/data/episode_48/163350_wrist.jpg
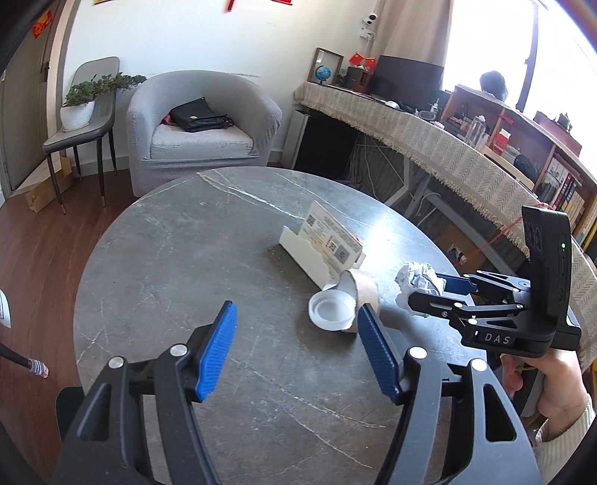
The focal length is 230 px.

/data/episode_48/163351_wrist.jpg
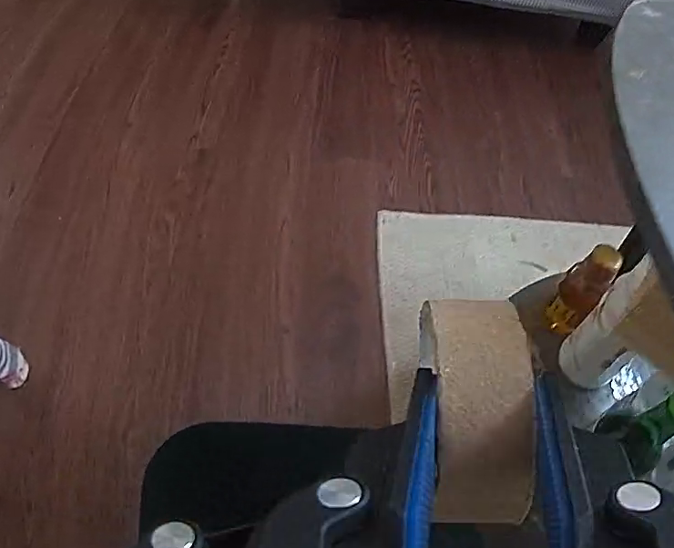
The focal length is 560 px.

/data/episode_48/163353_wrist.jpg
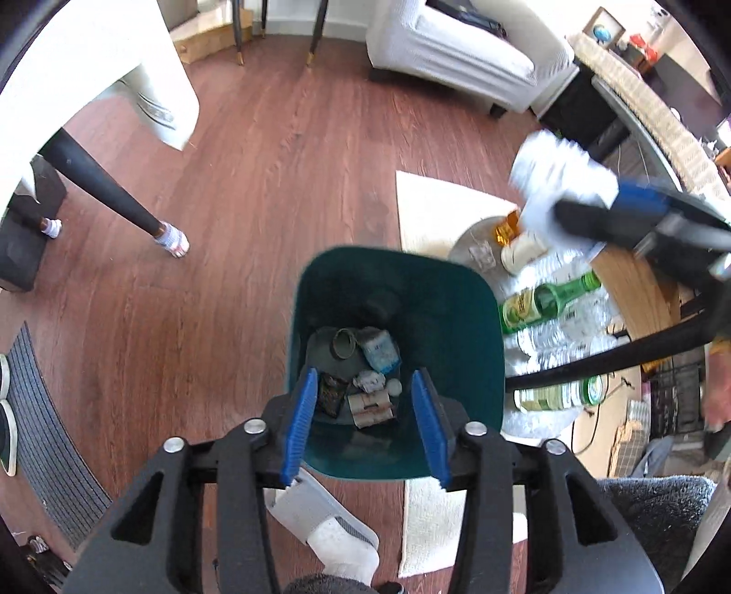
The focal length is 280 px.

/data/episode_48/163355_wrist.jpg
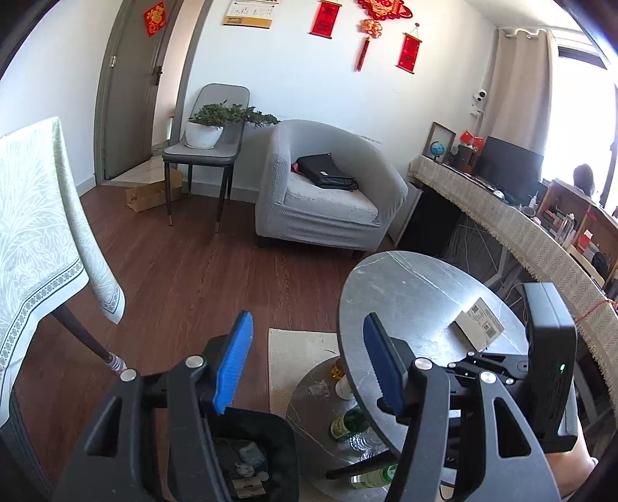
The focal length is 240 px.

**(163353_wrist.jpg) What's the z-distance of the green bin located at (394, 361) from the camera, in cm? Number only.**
51.2

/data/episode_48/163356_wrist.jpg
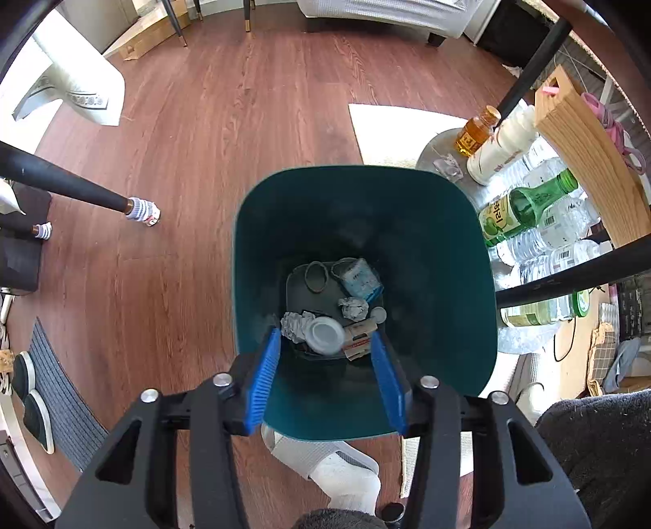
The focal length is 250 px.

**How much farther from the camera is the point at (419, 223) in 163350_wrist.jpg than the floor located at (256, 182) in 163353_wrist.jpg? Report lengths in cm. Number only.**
50.9

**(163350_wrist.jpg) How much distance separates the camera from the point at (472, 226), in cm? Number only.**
83.4

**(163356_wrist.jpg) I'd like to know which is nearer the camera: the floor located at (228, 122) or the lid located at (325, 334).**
lid

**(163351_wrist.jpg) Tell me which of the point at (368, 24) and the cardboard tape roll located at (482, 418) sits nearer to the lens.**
cardboard tape roll located at (482, 418)

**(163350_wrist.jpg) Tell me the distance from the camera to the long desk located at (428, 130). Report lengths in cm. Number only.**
70.9

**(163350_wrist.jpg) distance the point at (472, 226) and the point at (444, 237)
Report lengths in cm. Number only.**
18.7

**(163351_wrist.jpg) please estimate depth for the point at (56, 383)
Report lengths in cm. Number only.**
65.0

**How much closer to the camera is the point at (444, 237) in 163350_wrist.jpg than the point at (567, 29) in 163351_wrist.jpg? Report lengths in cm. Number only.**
18.1

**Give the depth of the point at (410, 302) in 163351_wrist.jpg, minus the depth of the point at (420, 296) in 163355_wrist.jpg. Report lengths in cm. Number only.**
38.1

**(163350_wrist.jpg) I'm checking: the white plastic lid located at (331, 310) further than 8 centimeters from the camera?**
Yes

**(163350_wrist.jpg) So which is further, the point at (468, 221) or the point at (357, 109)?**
point at (357, 109)

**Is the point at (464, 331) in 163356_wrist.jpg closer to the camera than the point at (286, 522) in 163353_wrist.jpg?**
Yes

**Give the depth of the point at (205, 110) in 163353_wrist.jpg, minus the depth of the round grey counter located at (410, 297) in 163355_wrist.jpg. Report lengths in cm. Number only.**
29.6

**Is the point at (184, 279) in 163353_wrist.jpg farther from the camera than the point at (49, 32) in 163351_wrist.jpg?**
No

